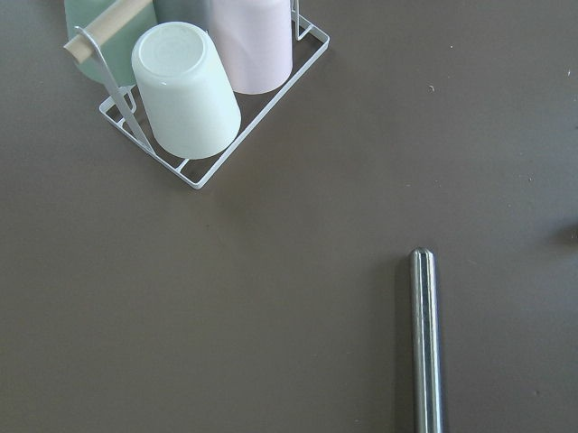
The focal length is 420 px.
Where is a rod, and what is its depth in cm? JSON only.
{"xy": [424, 290], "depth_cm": 40.1}
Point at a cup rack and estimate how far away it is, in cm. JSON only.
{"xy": [121, 108], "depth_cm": 35.3}
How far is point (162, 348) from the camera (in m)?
0.387
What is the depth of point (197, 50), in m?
0.286
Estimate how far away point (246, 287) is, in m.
0.407
